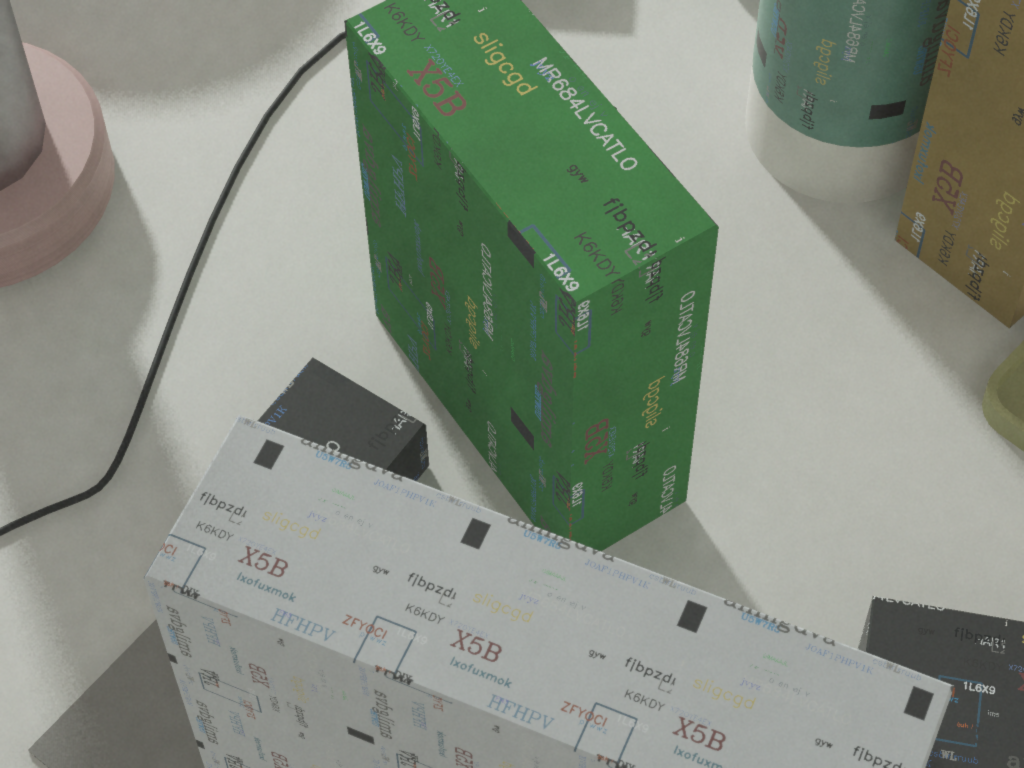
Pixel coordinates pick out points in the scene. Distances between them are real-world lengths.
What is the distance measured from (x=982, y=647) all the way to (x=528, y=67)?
10.36 inches

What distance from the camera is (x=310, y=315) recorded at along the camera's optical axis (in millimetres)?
964

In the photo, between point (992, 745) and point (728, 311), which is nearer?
point (992, 745)

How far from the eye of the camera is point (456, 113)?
77.8 cm

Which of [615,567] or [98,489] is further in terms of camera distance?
[98,489]

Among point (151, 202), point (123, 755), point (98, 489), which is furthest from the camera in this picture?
point (151, 202)

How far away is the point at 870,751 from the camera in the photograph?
20.71 inches

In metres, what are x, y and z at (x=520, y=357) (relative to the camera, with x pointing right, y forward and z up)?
(0.003, 0.815, 0.010)

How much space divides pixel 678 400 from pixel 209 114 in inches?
11.92

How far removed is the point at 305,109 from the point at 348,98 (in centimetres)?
2.0

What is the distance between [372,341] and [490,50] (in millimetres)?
199

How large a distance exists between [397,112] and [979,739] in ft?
0.991

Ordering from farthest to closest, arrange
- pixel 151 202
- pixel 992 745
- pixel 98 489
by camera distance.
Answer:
pixel 151 202, pixel 98 489, pixel 992 745

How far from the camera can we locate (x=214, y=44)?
1.045 metres

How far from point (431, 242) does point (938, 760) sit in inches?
10.39

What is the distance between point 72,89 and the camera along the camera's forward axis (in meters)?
0.987

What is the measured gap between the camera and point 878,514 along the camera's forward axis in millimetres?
910

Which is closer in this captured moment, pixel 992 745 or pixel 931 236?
pixel 992 745

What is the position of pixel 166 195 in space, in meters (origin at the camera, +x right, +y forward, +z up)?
(-0.154, 0.999, 0.084)

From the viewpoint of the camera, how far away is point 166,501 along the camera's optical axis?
91.6cm

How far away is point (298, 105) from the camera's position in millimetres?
1026

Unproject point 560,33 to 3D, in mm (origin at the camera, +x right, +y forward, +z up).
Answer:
(23, 1047, 164)

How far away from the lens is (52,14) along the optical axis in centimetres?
105.6
